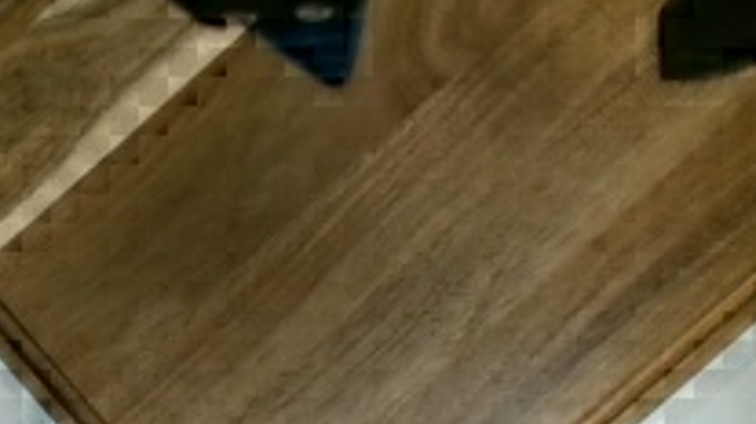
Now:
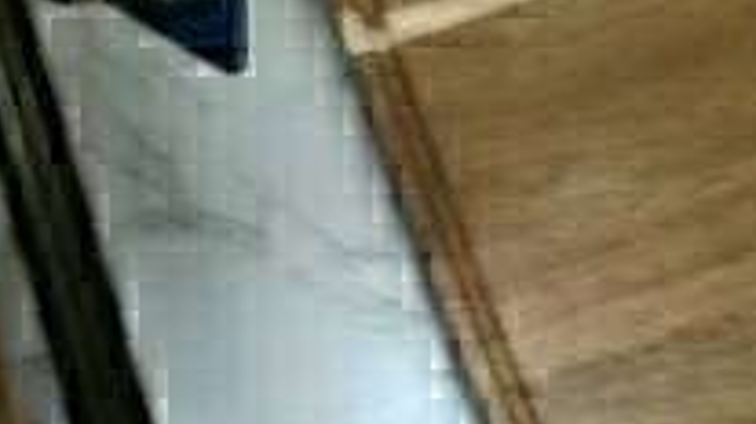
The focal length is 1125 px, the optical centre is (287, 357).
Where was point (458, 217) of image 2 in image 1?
[69, 380]
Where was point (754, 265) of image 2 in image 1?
[286, 329]
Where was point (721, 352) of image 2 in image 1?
[286, 403]
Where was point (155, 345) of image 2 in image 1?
out of view
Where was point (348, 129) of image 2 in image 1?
out of view
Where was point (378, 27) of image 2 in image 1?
out of view
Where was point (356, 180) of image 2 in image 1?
out of view
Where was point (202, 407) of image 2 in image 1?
out of view
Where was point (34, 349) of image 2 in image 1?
out of view
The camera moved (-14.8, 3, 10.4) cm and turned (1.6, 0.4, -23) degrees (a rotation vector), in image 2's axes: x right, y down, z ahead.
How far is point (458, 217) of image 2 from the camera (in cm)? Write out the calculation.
Match in image 1: (69, 380)
Lens distortion: small
Corrected for the turn = (69, 380) rotated by (-1.6, -0.4, 23) degrees = (63, 322)
Shift in x = 63 - 458 = -395 px
Pixels from centre = 63 - 287 = -224 px
Depth = (focal length × move right - pixels from centre × move ahead) / shift = (1125 × (-14.8) - (-224) × 10.4) / (-395) = (-16650 - (-2329.6)) / (-395) = -14320.4 / (-395) = 36.3 cm
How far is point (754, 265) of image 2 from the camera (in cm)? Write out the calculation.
Match in image 1: (286, 329)
Lens distortion: small
Corrected for the turn = (286, 329) rotated by (-1.6, -0.4, 23) degrees = (283, 360)
Shift in x = 283 - 754 = -471 px
Pixels from centre = 283 - 287 = -4 px
Depth = (focal length × move right - pixels from centre × move ahead) / shift = (1125 × (-14.8) - (-4) × 10.4) / (-471) = (-16650 - (-41.6)) / (-471) = -16608.4 / (-471) = 35.3 cm
